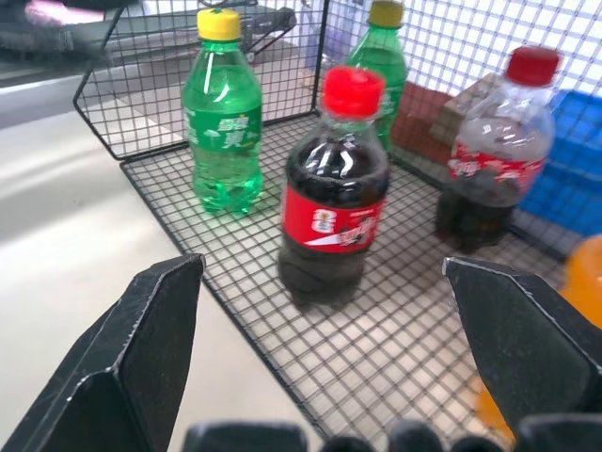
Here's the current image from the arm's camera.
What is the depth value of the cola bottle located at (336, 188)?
20.1 cm.
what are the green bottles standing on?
a black wire mesh
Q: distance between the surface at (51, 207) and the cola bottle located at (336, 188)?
27.6 cm.
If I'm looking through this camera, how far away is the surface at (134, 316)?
6.5 cm.
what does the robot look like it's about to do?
probably grab a drink bottle
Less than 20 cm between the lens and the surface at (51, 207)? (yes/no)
No.
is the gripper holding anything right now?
no, jaws are open and empty
